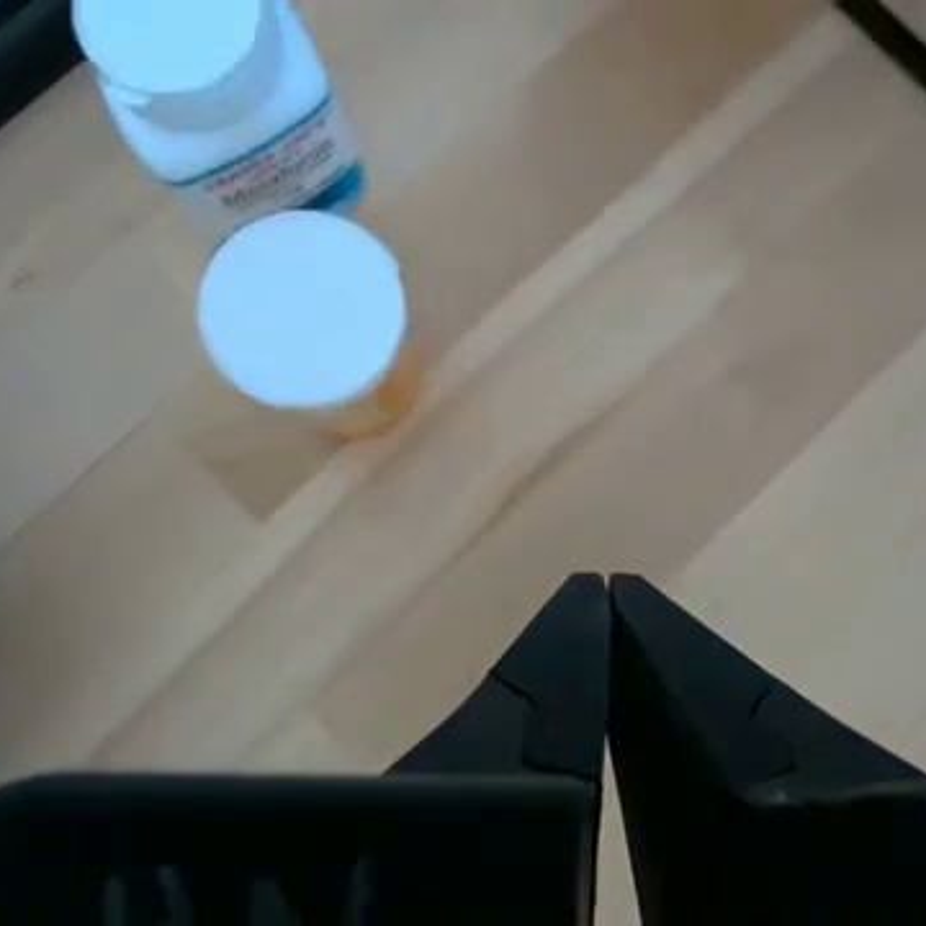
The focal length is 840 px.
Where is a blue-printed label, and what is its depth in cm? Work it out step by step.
Position in the image: (297, 171)
Edge pixels: (212, 225), (352, 145)
Size in pixels = sqrt((352 - 212)^2 + (225 - 145)^2) = 161 px
True size ≈ 4.3 cm
Depth = focal length * true size / size in pixels = 840 * 4.3 / 161 = 22.4 cm
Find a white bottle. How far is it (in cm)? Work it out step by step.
Position in the image: (227, 117)
Edge pixels: (128, 141), (317, 60)
Size in pixels = sqrt((317 - 128)^2 + (141 - 60)^2) = 206 px
True size ≈ 4.7 cm
Depth = focal length * true size / size in pixels = 840 * 4.7 / 206 = 19.2 cm
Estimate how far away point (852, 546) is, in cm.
24.4
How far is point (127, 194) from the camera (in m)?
0.250
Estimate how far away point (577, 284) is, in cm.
25.1
